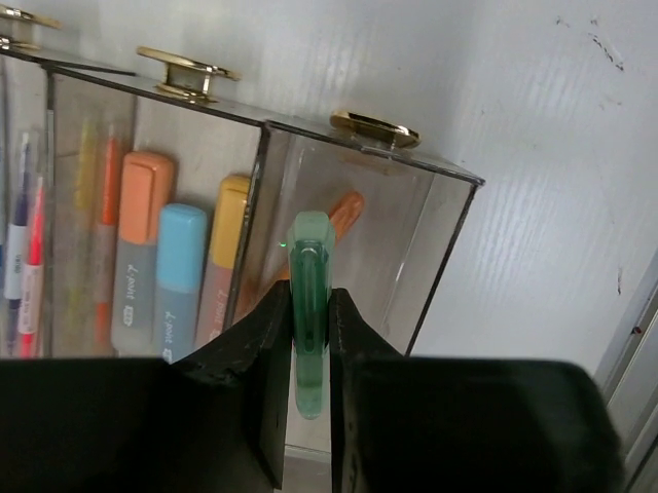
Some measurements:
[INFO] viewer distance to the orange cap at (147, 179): 20.1 centimeters
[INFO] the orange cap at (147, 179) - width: 2.2 centimeters
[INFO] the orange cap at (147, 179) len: 4.9 centimeters
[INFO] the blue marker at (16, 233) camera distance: 22.1 centimeters
